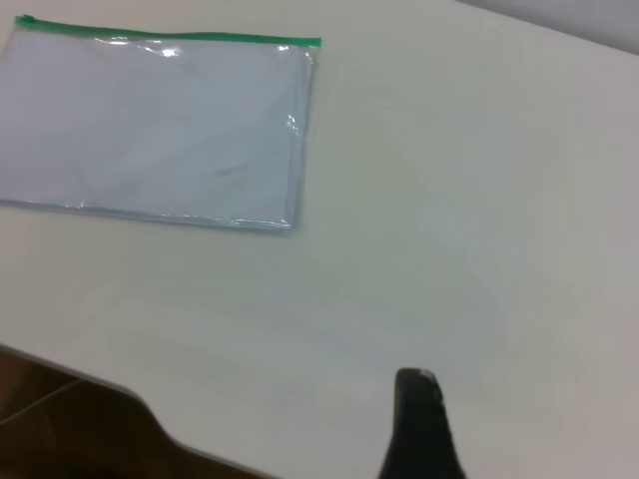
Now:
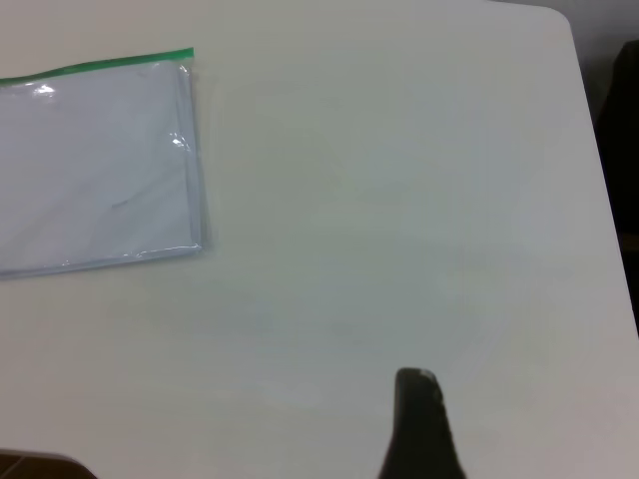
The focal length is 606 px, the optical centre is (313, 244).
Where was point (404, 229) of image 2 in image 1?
[489, 254]
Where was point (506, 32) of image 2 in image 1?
[632, 84]
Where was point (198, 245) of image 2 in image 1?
[288, 224]
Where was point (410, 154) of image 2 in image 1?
[511, 183]
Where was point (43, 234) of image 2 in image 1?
[153, 182]
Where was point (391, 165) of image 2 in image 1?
[490, 189]
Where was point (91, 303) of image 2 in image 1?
[183, 255]
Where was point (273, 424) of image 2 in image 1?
[325, 407]
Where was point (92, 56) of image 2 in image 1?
[228, 28]
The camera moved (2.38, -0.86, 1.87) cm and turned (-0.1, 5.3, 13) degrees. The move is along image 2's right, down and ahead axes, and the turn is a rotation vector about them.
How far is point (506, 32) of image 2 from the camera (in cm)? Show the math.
Match in image 1: (632, 84)
Lens distortion: small
Without the rotation = (632, 84) rotated by (0.1, -5.3, -13) degrees = (522, 30)
Parallax in x = 522 - 506 = 16 px
Pixels from centre = 522 - 313 = 209 px
Depth = (focal length * move right - pixels from centre * move ahead) / parallax = (606 * 2.38 - 209 * 1.87) / 16 = (1442.28 - 390.83) / 16 = 1051.45 / 16 = 65.7 cm
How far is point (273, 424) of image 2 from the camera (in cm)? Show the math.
Match in image 1: (325, 407)
Lens distortion: small
Without the rotation = (325, 407) rotated by (0.1, -5.3, -13) degrees = (306, 405)
Parallax in x = 306 - 273 = 33 px
Pixels from centre = 306 - 313 = -7 px
Depth = (focal length * move right - pixels from centre * move ahead) / parallax = (606 * 2.38 - (-7) * 1.87) / 33 = (1442.28 - (-13.09)) / 33 = 1455.37 / 33 = 44.1 cm
